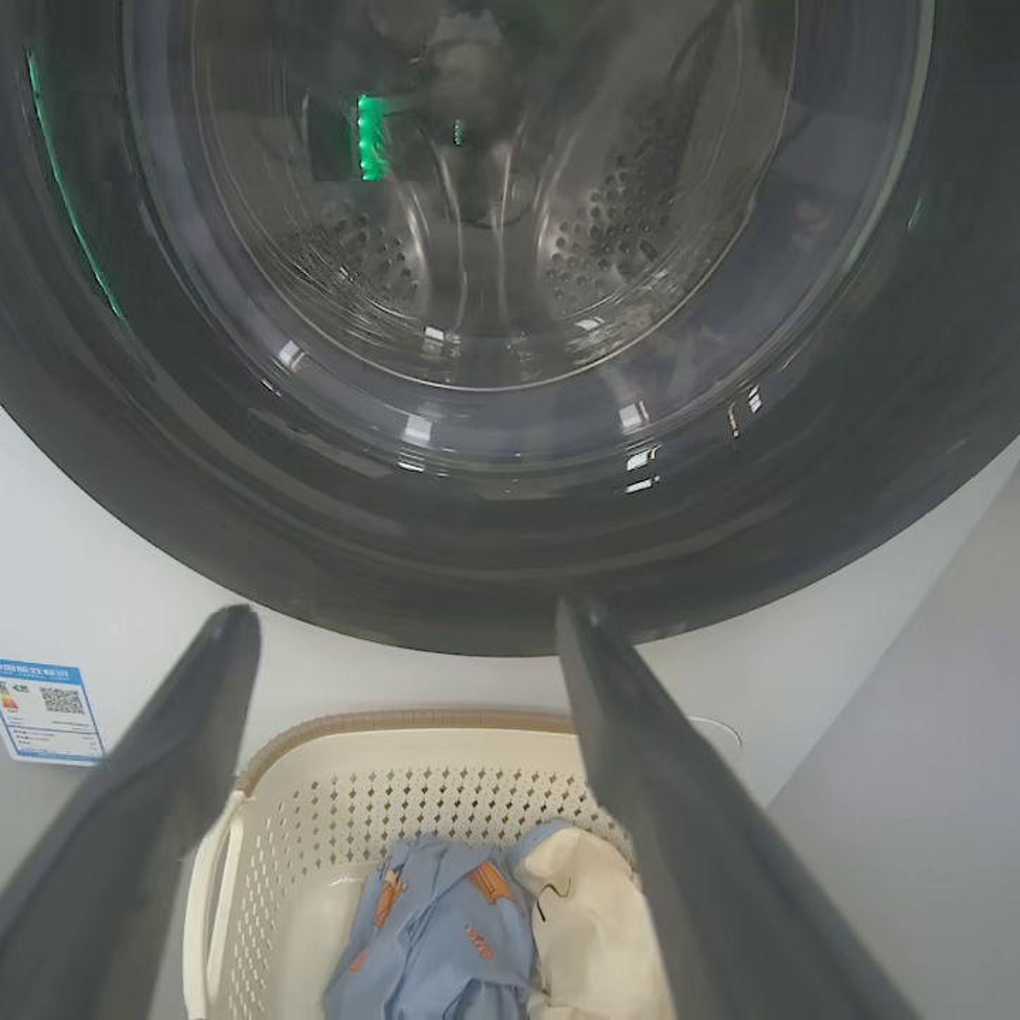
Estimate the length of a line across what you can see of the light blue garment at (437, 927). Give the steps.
True span ≈ 10.6 cm
Endpoints: (353, 927), (529, 927)
Span in pixels = 529 − 353 = 176 px
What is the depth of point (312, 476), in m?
0.326
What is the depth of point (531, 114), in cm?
28.7
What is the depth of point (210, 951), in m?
0.316
